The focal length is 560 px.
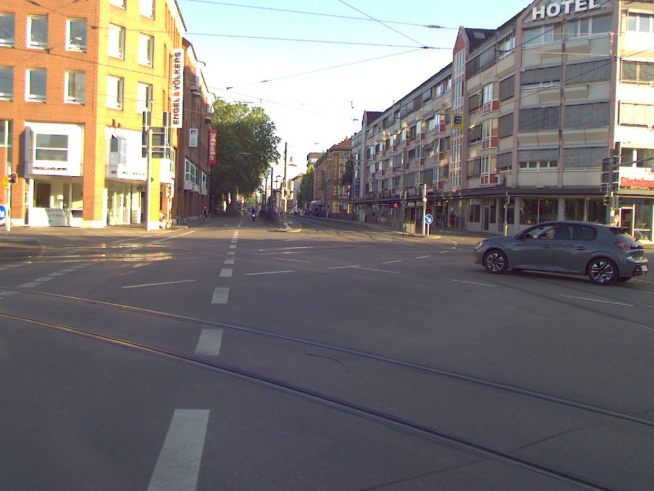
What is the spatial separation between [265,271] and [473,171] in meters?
45.0

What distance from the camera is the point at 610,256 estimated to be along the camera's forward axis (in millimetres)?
13608

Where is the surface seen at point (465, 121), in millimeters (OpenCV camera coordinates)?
(13197, -11453, 54709)

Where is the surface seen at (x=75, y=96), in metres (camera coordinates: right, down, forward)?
(-16.16, -9.18, 34.55)

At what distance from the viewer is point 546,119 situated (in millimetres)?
43280

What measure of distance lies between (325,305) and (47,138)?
3139cm

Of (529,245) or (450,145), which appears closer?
(529,245)

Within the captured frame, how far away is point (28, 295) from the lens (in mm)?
8503

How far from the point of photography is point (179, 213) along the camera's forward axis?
53619 mm

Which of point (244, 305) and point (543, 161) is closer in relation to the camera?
point (244, 305)

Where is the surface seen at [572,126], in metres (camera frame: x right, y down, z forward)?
(17.64, -8.31, 42.03)

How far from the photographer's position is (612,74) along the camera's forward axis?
134 ft

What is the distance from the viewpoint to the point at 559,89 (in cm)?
4255

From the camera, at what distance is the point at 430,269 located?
49.1 ft

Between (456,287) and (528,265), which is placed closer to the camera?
(456,287)

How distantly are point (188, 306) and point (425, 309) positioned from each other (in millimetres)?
3549

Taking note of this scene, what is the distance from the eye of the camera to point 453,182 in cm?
5769

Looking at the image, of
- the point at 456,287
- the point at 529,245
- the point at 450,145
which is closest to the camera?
the point at 456,287

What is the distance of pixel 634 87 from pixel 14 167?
4241 cm

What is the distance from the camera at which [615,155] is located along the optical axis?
125 feet

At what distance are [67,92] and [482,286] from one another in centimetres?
3175

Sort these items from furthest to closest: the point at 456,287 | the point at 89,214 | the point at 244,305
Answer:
the point at 89,214, the point at 456,287, the point at 244,305

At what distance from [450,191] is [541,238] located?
43580mm
